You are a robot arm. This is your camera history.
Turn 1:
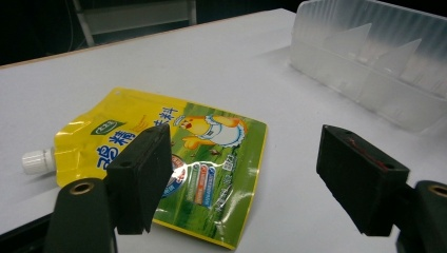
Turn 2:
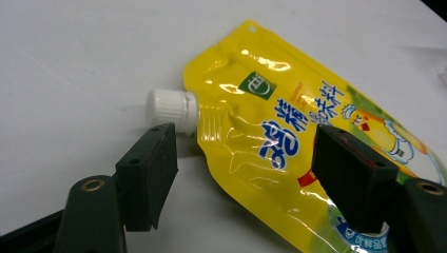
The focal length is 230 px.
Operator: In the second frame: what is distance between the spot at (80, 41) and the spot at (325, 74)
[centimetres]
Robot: 18.0 centimeters.
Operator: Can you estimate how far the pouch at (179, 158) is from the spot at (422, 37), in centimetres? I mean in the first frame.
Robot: 37.5 centimeters.
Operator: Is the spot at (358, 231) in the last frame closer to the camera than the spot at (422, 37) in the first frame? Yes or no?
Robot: Yes.
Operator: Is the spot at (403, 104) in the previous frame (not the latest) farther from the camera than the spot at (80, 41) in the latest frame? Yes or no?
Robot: Yes.
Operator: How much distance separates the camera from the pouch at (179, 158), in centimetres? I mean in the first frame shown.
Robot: 20.1 centimeters.
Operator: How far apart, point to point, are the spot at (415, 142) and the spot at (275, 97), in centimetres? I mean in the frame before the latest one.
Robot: 17.1 centimeters.
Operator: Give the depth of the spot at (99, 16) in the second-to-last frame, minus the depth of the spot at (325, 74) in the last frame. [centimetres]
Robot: 123.9 centimeters.
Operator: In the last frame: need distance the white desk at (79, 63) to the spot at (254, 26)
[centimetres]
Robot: 13.8 centimeters.
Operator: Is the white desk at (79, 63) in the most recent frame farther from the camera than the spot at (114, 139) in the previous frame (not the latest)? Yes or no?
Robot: No.
